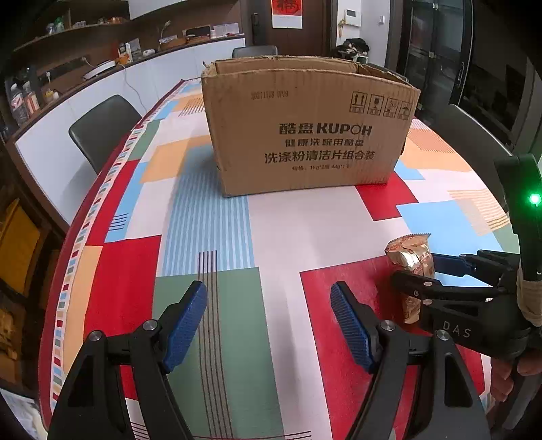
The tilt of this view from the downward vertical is 39°.
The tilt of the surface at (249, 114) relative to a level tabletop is 89°.
